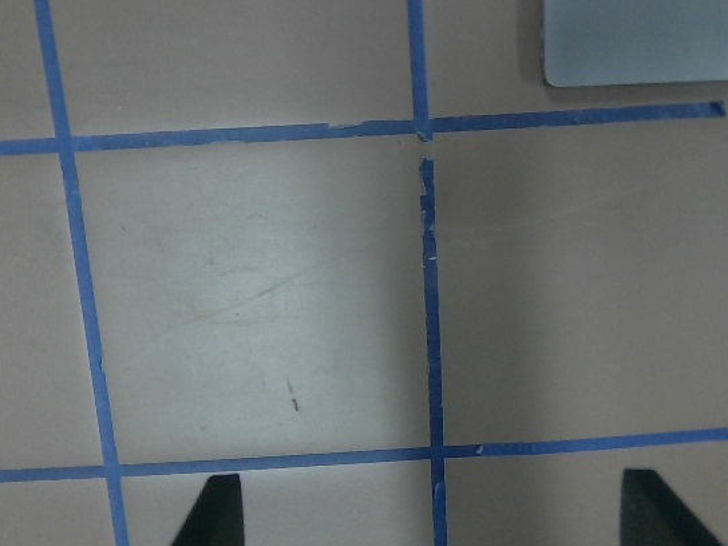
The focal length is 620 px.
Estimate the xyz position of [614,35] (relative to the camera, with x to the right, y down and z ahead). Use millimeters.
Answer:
(163, -154, 397)

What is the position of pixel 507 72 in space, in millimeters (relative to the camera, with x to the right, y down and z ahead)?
(96, -134, 410)

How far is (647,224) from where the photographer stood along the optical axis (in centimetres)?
43.1

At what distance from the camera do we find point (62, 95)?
0.413 meters

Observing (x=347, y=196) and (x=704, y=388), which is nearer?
(x=347, y=196)

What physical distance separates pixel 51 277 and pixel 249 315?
0.139m

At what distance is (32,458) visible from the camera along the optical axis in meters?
0.468

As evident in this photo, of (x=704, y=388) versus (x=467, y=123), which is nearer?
(x=467, y=123)

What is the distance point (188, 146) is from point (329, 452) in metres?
0.244

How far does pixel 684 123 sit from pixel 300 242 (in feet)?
0.904

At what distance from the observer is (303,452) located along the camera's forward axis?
0.468 meters

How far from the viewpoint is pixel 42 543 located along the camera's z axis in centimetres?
48.4

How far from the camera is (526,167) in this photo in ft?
1.388

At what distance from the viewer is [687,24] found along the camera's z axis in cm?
39.3

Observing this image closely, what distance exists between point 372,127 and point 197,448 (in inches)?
10.53

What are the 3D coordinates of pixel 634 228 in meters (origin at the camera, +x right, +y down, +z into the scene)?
(0.191, -0.032, 0.431)

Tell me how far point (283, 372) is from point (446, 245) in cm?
15.0

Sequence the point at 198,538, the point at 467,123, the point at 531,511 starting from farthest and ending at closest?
the point at 531,511 → the point at 467,123 → the point at 198,538

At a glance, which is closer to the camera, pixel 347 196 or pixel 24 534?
pixel 347 196

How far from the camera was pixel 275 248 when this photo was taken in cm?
43.5

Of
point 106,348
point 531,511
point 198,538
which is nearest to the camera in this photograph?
point 198,538

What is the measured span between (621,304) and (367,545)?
0.872 ft

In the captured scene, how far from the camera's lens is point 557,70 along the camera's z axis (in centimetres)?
40.2
